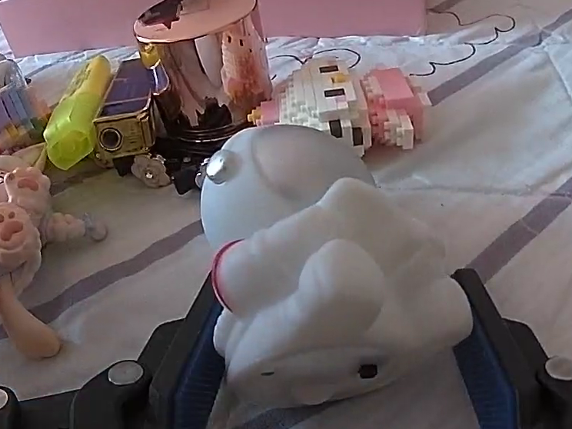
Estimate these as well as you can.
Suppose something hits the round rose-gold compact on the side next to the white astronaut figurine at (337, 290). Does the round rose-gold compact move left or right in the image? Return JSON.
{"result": "left"}
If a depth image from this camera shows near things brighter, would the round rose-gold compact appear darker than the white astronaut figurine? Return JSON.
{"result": "yes"}
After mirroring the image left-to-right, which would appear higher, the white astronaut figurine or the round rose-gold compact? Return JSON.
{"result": "the round rose-gold compact"}
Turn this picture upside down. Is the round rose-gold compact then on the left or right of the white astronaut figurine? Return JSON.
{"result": "right"}
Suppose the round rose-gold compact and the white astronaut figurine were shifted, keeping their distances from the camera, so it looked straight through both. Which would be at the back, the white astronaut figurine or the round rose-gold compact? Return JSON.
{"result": "the round rose-gold compact"}
